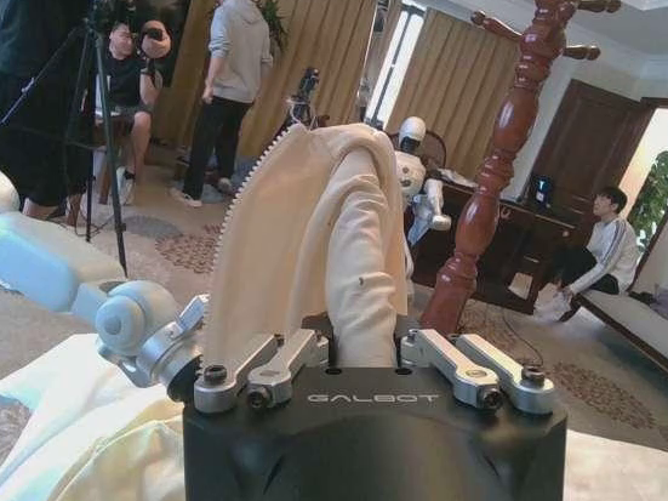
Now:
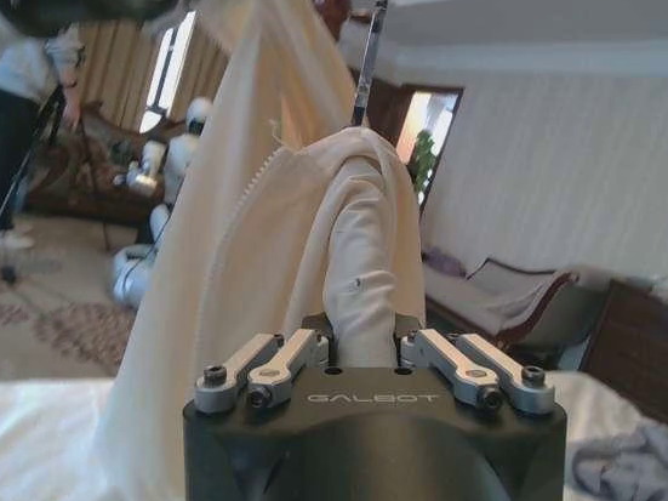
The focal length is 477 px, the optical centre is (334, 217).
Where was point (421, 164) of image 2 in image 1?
[658, 190]
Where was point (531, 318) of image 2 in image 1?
out of view
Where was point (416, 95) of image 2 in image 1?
[659, 110]
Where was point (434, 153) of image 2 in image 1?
out of view
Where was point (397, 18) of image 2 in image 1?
[639, 26]
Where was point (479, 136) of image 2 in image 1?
out of view
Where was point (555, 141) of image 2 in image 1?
out of view
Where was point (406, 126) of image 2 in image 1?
[643, 145]
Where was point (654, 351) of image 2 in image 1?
out of view
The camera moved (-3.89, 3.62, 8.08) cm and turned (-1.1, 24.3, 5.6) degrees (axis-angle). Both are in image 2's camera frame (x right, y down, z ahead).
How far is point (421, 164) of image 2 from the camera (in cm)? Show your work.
In image 1: (658, 190)
Lens distortion: small
Without the rotation = (658, 190) rotated by (1.1, -24.3, -5.6) degrees = (414, 168)
Disparity in x = 414 − 421 = -7 px, too small to triangulate
Depth ≈ 503.1 cm
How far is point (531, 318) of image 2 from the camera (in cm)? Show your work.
In image 1: out of view, so can't triangulate
Depth ≈ 291.7 cm
